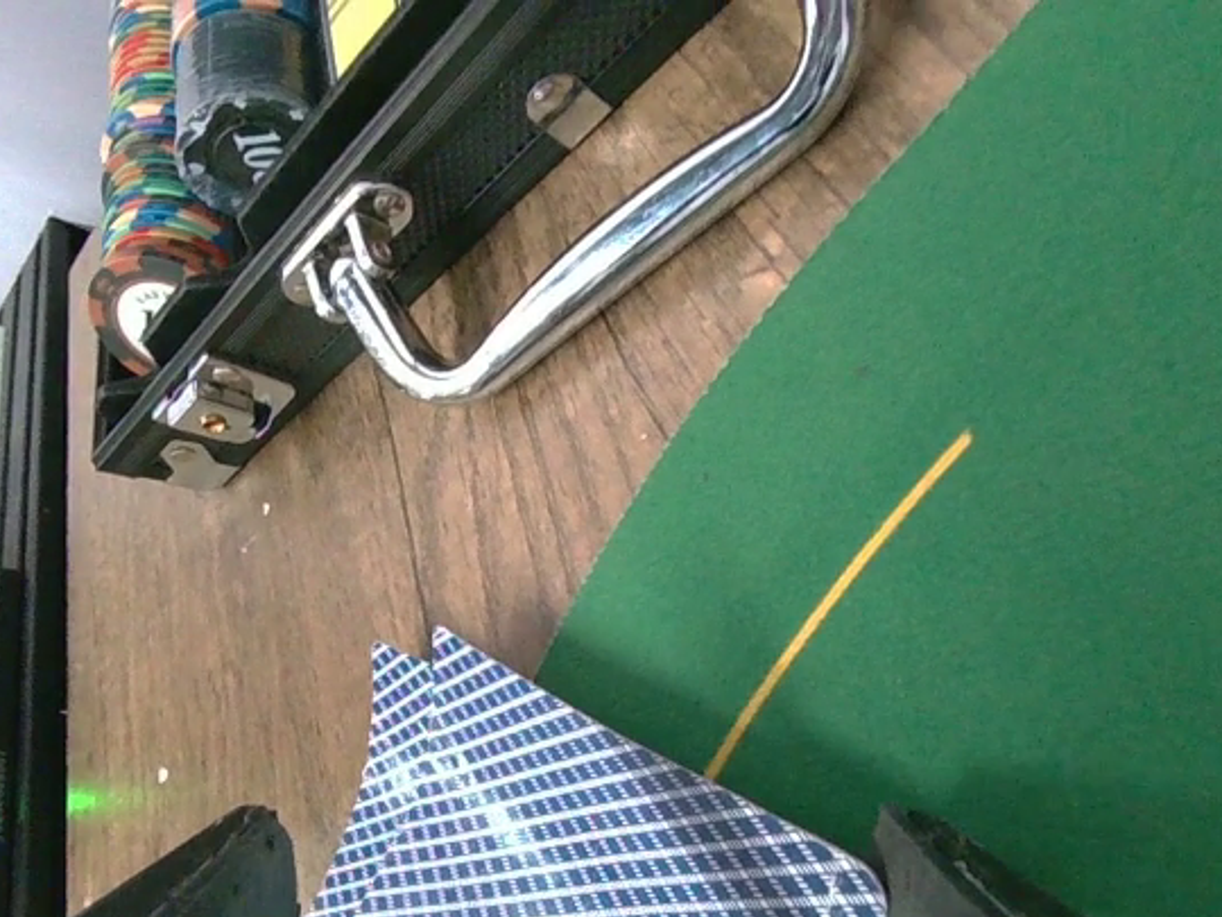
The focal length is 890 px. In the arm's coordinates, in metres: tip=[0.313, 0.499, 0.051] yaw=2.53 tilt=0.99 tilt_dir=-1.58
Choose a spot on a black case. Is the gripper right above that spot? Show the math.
Black case: at (424, 118)
Where the gripper would land: (674, 860)
Error right in the image ≈ -0.036 m
Error up in the image ≈ 0.123 m
Image right, in the arm's axes = (cos(yaw), sin(yaw)) = (cos(2.53), sin(2.53)) = (-0.819, 0.574)
Image up, in the arm's axes = (-sin(yaw), cos(yaw)) = (-0.574, -0.819)
Move = error right * image right + error up * image up = -0.036 * (-0.819, 0.574) + 0.123 * (-0.574, -0.819) = (-0.041, -0.121) m
Goal = tip + move = (0.313, 0.499) + (-0.041, -0.121) = (0.272, 0.378) m
Length of the move = sqrt((-0.041)^2 + (-0.121)^2) = 0.128 m
Lined up (within 0.02 m)? 0.128 >= 0.02, so no
